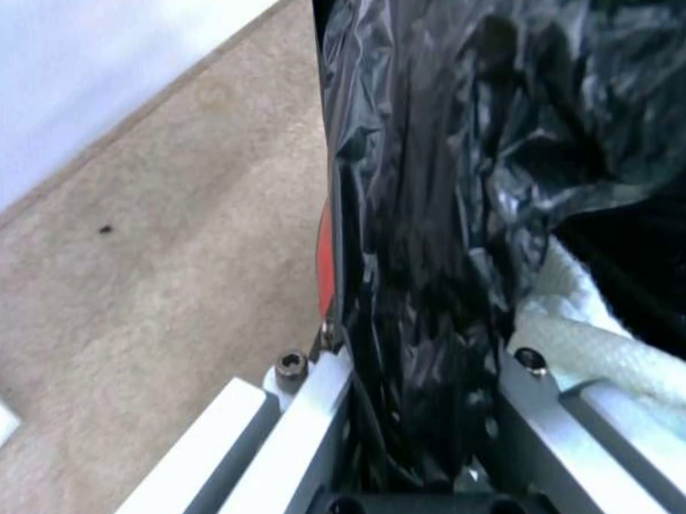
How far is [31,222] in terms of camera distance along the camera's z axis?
35.7 cm

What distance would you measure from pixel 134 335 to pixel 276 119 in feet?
0.825

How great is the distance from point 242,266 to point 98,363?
0.465 feet

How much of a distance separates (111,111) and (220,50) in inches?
6.21

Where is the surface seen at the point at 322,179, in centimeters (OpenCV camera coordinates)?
(-2.6, -7.1, 44.8)

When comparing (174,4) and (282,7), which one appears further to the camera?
(282,7)

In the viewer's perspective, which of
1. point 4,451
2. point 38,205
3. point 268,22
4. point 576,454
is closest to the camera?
point 576,454

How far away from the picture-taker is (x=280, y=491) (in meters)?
0.061

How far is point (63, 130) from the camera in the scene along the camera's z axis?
0.354 metres

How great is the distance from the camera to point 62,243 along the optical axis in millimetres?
356

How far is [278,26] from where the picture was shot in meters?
0.535

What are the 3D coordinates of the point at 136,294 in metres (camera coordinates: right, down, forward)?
(-0.200, 0.027, 0.353)

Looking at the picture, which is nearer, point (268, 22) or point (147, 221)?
point (147, 221)

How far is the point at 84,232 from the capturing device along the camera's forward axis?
36.4 centimetres

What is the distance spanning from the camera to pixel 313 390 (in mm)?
78

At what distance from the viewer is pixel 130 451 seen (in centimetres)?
30.6

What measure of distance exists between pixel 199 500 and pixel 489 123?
7.0 cm

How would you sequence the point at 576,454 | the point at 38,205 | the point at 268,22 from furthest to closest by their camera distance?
1. the point at 268,22
2. the point at 38,205
3. the point at 576,454

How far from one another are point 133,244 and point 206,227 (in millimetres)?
71

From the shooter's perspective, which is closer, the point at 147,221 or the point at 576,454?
the point at 576,454

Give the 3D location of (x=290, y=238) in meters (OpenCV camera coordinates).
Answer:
(-0.060, -0.016, 0.411)

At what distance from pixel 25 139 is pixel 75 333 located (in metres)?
0.138

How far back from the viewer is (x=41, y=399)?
1.005 ft
